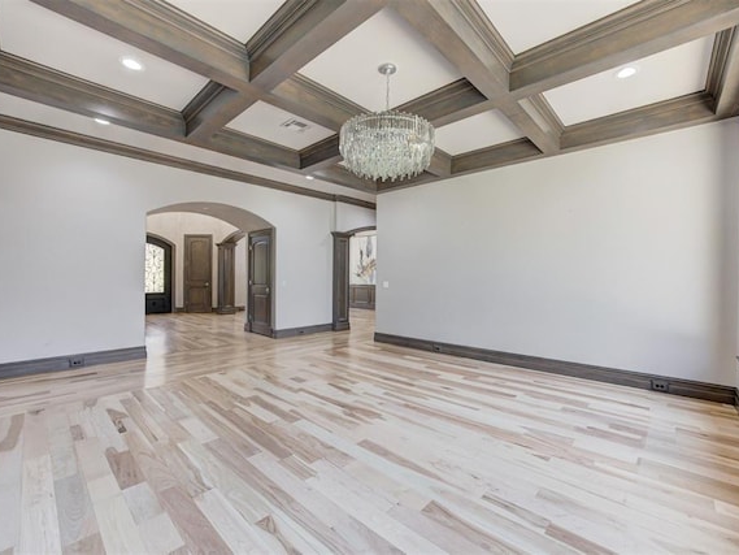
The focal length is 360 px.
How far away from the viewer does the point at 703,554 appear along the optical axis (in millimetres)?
1619

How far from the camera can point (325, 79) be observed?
3.38 m

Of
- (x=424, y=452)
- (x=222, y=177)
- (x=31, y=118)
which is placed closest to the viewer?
(x=424, y=452)

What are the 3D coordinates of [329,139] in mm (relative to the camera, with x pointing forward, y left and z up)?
(4906, 548, 1893)

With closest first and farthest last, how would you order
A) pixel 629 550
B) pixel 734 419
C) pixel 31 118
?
pixel 629 550, pixel 734 419, pixel 31 118

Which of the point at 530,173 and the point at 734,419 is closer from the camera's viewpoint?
the point at 734,419

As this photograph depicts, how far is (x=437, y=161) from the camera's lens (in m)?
5.41

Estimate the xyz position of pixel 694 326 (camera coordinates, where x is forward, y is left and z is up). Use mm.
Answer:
(3721, -3481, -529)

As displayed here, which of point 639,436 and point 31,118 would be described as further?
point 31,118

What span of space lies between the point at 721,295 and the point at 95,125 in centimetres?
731

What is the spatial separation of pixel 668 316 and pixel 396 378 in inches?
124

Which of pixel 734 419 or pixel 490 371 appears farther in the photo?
pixel 490 371

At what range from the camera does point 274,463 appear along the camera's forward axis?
2.40 metres

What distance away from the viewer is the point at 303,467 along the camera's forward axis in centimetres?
236

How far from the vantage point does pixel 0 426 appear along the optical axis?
2980 mm

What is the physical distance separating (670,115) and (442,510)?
4.44m

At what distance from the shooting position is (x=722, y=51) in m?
2.73

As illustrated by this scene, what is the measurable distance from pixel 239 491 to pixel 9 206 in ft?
15.5

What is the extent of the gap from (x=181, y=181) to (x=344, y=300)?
13.4 ft

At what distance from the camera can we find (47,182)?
15.2ft

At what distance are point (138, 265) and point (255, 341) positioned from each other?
2.44 meters

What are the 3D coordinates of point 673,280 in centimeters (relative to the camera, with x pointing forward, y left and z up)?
(383, -335, -3)

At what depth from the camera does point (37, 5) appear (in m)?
2.53
